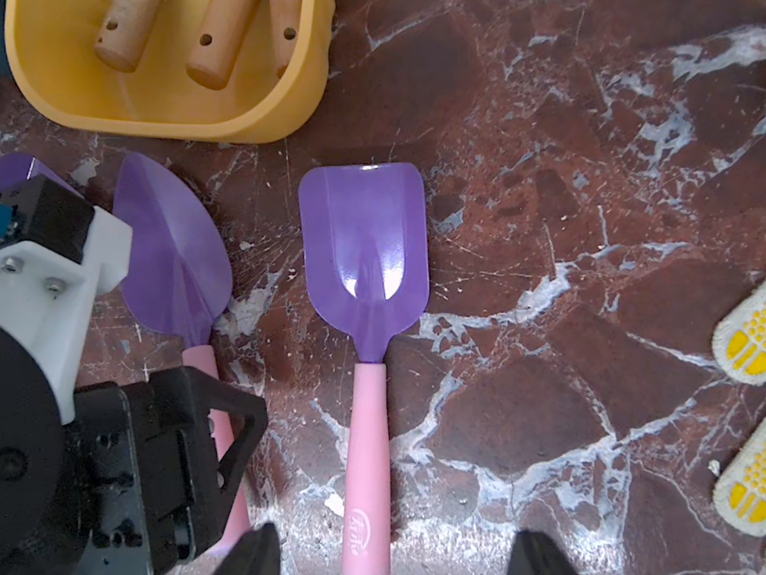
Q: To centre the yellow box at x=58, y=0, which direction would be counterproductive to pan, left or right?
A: right
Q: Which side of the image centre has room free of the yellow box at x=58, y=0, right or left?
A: right
